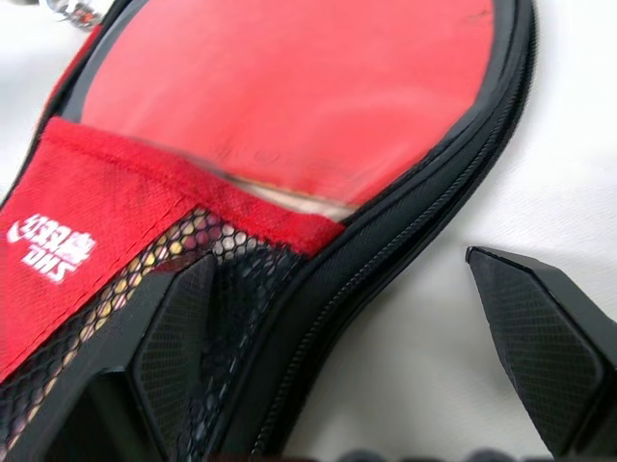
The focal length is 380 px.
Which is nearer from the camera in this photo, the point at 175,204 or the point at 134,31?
the point at 175,204

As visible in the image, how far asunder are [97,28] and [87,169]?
0.304 feet

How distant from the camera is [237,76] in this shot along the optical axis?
0.13m

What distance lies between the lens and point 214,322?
0.310 feet

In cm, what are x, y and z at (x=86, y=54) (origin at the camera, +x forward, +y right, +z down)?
(16.6, -9.6, -7.8)

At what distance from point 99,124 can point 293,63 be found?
0.07m

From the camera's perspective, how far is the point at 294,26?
0.427ft

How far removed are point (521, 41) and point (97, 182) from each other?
0.445ft

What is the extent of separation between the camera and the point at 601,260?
96mm

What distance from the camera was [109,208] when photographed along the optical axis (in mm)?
116

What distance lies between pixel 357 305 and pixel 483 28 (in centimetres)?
9.0

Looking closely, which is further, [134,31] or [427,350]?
[134,31]

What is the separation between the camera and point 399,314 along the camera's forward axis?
103 mm

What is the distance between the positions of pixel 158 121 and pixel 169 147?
0.046 ft

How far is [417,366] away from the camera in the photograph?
0.10 meters

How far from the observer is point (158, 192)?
4.43 inches

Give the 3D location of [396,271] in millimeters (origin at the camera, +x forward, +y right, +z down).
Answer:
(102, 25, 11)

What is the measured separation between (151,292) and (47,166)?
0.09 meters

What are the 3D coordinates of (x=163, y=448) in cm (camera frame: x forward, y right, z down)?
(6.7, -2.5, 3.8)

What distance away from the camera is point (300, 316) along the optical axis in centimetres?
8.8

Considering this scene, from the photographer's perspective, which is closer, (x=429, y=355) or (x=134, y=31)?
(x=429, y=355)
